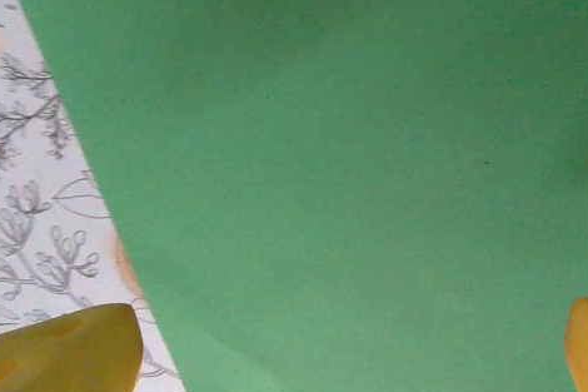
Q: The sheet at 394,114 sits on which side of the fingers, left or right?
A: Right
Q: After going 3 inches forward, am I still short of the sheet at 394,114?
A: Nope
